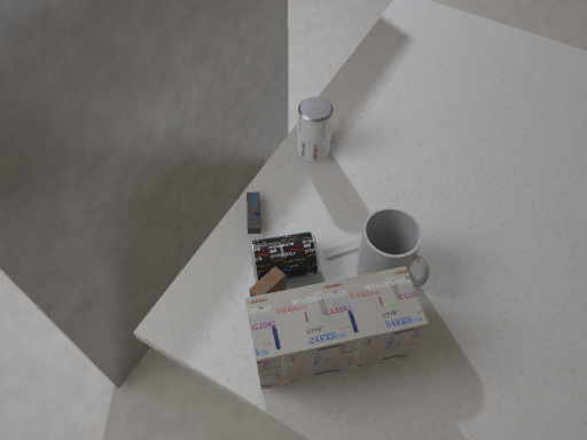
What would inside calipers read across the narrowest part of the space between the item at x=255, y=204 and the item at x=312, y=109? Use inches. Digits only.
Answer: 5
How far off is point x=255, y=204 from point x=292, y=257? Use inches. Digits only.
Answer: 7
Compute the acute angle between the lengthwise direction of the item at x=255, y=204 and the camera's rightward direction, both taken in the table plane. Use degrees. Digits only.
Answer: 86
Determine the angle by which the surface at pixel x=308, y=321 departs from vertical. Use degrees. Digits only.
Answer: 90
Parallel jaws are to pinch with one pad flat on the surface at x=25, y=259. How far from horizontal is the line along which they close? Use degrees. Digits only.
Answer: 0
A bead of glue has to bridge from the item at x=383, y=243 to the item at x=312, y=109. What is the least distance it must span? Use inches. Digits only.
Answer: 9
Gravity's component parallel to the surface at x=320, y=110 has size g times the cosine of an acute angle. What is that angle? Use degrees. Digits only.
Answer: 90
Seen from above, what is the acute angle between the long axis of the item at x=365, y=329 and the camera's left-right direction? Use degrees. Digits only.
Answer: 13
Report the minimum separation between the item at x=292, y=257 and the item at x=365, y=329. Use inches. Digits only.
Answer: 3
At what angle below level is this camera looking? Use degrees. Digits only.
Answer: 56
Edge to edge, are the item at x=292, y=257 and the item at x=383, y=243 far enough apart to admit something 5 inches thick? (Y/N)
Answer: N.
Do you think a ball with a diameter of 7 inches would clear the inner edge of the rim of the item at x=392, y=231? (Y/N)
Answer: N.
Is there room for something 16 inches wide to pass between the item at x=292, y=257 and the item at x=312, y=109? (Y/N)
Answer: N.
